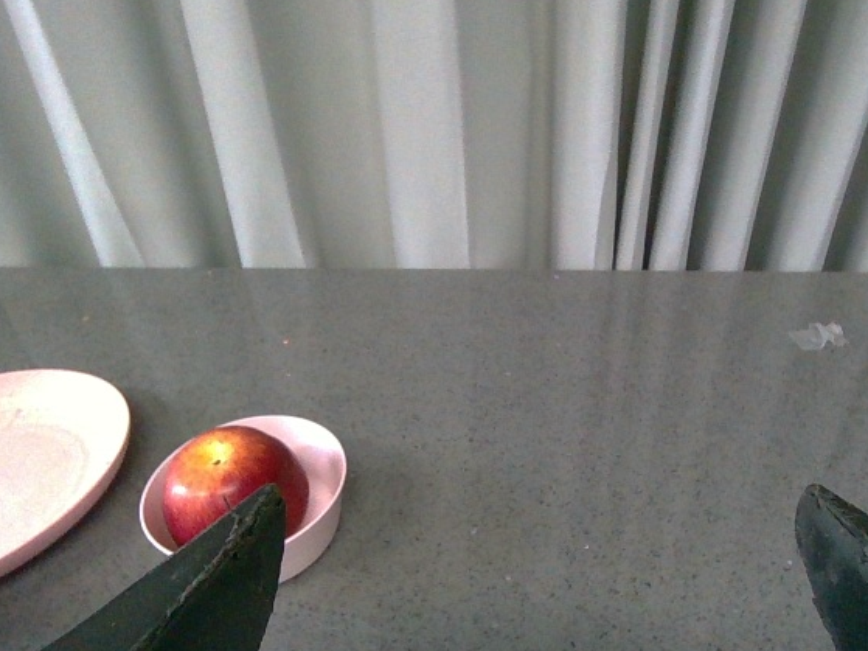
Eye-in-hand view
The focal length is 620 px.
Prompt: By how much, and which way, is the apple at (221, 465) off to the side of the gripper (cm)?
Response: 15.5 cm to the left.

Prompt: Along the approach direction, how far must the gripper still advance to reach the apple at (221, 465) (cm)?
Response: Roughly 18.6 cm.

Prompt: Estimate the left/right move needed to align the gripper with the bowl at (319, 449). (in cm)
Response: 12.2 cm to the left.

Prompt: remaining fingertip advance to the bowl at (319, 449) (cm)?
Response: Roughly 25.0 cm.

